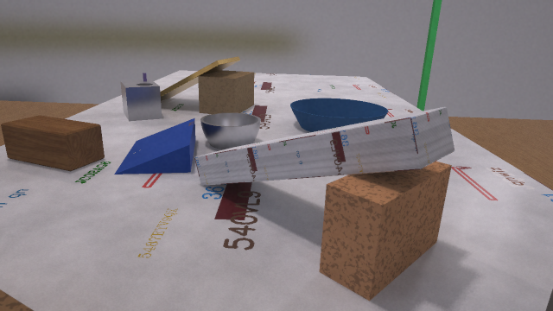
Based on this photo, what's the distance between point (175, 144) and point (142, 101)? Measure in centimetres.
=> 20
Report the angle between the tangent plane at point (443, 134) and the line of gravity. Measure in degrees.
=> 21
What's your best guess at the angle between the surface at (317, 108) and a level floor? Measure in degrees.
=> 60
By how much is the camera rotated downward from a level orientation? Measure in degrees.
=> 19
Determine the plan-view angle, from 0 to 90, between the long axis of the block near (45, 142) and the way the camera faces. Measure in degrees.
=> 70
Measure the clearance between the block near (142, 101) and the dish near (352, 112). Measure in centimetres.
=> 18
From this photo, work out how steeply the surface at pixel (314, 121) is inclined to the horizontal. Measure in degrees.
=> 61
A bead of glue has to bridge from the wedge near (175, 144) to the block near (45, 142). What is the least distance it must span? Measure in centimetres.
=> 2
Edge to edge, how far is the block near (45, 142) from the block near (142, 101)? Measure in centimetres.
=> 13
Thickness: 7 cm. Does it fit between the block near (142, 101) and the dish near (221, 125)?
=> yes
